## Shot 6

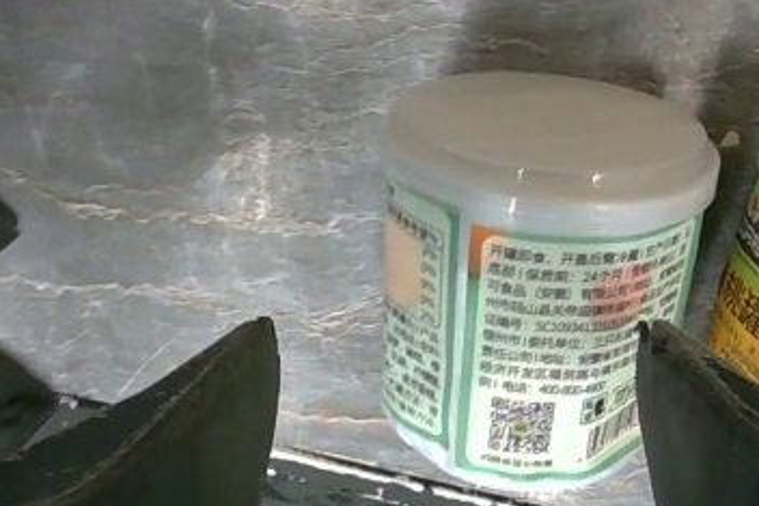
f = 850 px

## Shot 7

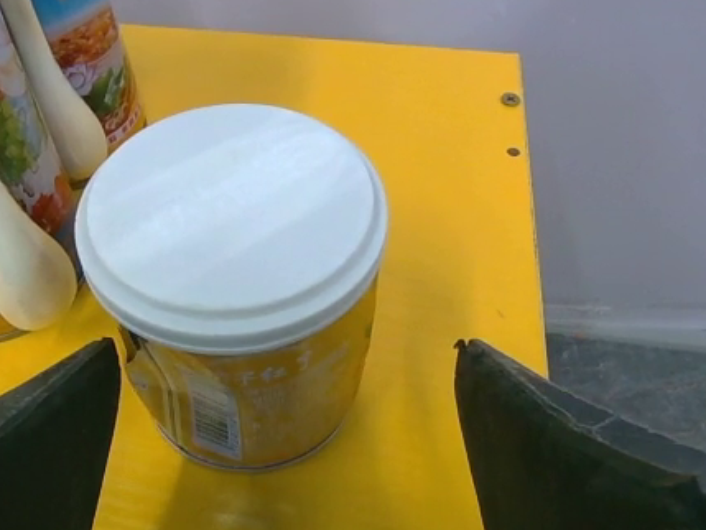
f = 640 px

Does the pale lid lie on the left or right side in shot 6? right
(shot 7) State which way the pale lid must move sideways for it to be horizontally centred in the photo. right
